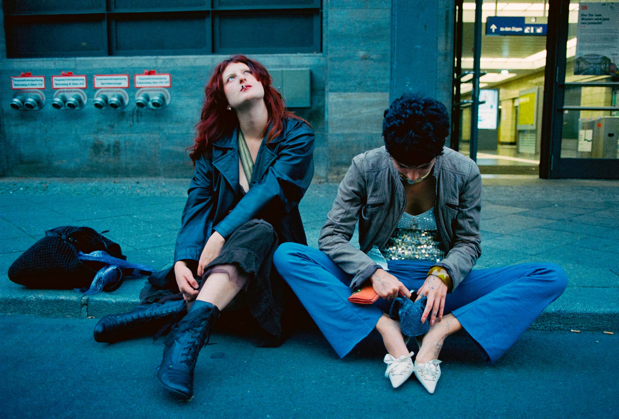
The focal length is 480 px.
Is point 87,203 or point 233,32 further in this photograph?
point 233,32

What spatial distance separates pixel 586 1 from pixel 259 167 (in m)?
7.44

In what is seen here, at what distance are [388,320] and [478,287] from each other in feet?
1.68

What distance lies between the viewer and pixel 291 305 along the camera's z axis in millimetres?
2574

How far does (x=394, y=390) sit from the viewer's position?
202 centimetres

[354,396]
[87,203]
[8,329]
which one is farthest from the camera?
[87,203]

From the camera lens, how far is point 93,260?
9.78 feet

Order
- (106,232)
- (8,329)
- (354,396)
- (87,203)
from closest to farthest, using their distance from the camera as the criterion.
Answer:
1. (354,396)
2. (8,329)
3. (106,232)
4. (87,203)

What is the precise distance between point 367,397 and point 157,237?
9.20 feet

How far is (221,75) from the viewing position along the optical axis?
8.70ft

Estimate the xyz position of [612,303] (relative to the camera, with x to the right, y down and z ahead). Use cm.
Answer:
(169, 52, 270)

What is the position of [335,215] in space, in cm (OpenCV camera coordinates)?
(13, 3, 239)

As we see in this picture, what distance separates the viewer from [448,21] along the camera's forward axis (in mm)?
7262

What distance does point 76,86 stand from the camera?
760 centimetres

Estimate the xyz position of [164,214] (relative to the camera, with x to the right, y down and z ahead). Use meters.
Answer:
(-1.56, 0.05, 5.21)

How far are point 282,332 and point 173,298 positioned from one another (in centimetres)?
61

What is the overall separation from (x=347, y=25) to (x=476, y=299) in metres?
5.79

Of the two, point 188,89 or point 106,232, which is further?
point 188,89

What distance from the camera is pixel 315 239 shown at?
13.5ft

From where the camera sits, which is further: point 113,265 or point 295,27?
point 295,27

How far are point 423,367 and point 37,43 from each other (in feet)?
27.2

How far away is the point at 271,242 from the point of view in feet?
7.70

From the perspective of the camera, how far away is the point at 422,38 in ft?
9.99
